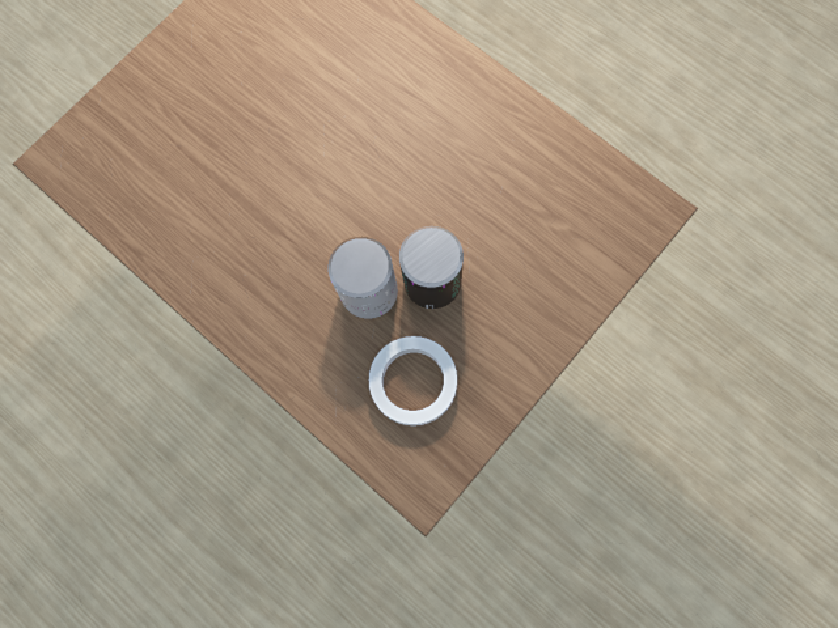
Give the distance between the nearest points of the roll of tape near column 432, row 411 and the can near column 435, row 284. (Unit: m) 0.04 m
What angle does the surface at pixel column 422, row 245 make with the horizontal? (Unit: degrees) 0 deg
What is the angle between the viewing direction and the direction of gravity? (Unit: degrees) 14 deg
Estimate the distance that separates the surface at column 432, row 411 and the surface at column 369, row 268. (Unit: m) 0.19 m
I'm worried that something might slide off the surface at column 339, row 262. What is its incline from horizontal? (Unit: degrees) 1 deg
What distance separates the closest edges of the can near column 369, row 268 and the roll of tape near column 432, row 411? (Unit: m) 0.04 m
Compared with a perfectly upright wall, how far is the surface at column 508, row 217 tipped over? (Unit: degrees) 90 deg
